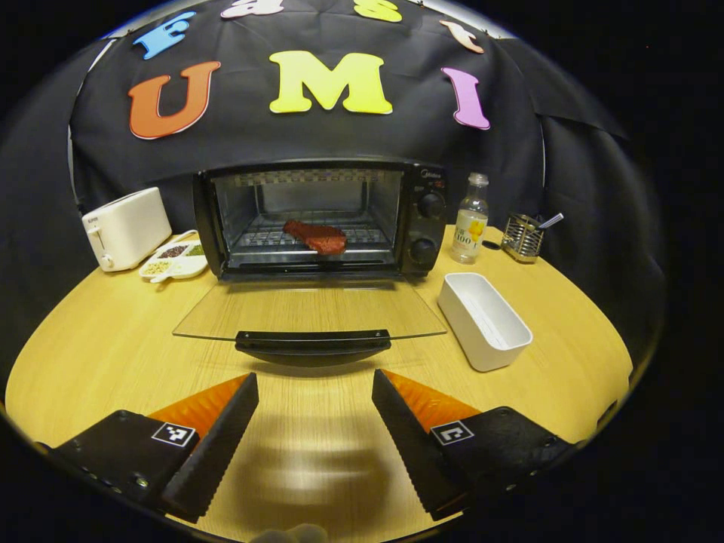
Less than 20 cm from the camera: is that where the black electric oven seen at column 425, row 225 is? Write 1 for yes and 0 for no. 0
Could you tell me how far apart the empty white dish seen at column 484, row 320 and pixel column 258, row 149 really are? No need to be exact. 63 cm.
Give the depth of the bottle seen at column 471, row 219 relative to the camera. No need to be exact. 39 cm.
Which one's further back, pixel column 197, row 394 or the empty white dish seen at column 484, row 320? The empty white dish seen at column 484, row 320.
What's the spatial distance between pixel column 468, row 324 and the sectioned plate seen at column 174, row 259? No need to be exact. 50 cm.
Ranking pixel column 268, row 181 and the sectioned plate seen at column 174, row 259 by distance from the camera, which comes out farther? The sectioned plate seen at column 174, row 259.
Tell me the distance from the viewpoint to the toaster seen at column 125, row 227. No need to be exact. 29 cm.
